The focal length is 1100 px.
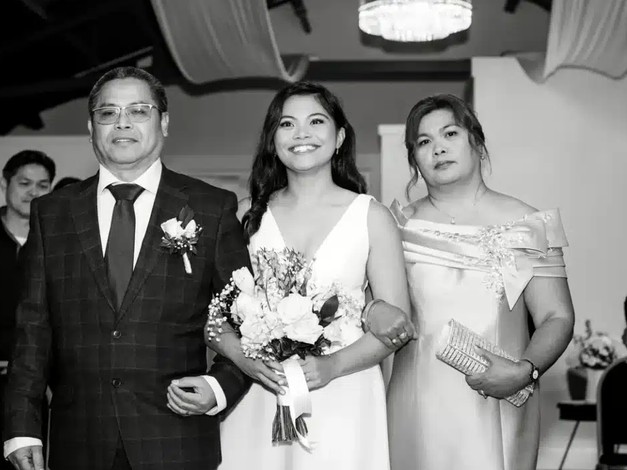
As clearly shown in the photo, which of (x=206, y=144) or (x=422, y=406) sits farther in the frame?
(x=206, y=144)

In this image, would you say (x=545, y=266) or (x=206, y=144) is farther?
(x=206, y=144)

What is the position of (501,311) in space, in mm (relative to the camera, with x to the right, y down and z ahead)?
(554, 225, 3272)

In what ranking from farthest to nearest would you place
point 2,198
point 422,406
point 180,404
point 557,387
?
point 2,198, point 557,387, point 422,406, point 180,404

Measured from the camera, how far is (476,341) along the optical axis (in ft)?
10.3

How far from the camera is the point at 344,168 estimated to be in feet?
10.3

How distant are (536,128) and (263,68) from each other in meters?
2.76

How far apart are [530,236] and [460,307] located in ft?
0.98

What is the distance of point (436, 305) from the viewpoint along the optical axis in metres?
3.23

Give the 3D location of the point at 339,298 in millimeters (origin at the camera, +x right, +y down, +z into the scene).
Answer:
(64, 158, 2725)

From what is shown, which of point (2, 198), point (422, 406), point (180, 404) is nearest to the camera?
point (180, 404)

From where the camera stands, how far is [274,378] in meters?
2.75

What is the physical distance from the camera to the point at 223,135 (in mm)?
14462

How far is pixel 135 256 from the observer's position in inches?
105

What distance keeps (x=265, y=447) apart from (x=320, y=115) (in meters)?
0.91

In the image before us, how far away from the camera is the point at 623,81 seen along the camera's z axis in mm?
10934

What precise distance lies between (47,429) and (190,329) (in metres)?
1.55

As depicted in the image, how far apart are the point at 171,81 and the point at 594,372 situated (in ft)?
18.4

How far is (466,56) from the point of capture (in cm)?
1409

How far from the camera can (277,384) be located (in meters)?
2.75

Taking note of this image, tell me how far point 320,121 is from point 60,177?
33.6ft

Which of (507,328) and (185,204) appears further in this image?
(507,328)

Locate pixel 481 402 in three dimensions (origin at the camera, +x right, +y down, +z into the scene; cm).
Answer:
(49, 49, 322)
